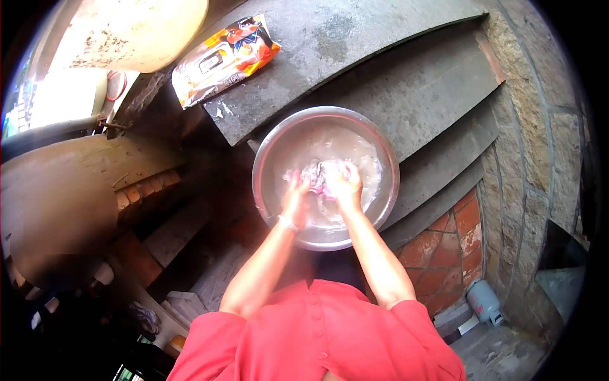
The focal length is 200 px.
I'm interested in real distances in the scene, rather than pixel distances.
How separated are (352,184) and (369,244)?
0.444 feet

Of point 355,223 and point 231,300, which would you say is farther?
point 355,223

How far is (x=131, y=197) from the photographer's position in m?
0.385

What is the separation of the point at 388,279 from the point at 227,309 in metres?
0.307

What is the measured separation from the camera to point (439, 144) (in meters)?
0.638

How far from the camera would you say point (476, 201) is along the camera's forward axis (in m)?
1.043

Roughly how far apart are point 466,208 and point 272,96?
154.9 centimetres

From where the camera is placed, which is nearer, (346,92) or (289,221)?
(289,221)

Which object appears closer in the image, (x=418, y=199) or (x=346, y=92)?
(x=346, y=92)

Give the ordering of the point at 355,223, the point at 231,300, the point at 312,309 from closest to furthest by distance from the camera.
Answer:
the point at 312,309, the point at 231,300, the point at 355,223

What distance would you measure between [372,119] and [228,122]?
37.5 centimetres

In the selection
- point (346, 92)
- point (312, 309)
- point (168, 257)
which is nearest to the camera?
point (312, 309)

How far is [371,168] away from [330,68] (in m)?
0.277

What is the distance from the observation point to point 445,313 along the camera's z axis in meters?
1.266

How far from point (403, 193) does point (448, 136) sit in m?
0.332

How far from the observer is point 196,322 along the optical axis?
0.774 ft

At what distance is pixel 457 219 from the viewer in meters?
1.090

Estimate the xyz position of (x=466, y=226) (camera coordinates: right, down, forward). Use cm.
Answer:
(134.0, 28.8, 108.8)

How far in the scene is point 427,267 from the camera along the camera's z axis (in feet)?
4.053

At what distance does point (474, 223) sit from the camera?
107.2 cm

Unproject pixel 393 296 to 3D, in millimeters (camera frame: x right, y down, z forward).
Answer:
(188, 206, 304)

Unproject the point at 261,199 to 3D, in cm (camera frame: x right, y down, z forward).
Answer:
(-8.4, 2.3, 46.4)

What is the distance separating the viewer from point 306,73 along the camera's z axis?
1.156ft
